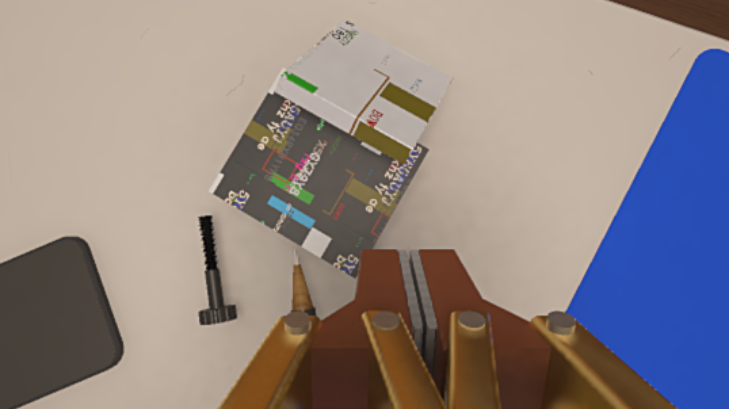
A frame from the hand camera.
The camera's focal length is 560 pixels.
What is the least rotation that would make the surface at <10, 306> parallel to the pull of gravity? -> 90°
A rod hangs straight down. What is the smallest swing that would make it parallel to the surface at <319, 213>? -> 90°
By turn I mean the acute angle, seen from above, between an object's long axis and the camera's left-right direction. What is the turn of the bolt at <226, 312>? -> 81°
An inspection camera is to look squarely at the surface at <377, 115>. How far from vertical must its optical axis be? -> 44°
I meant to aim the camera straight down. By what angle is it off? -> 3°
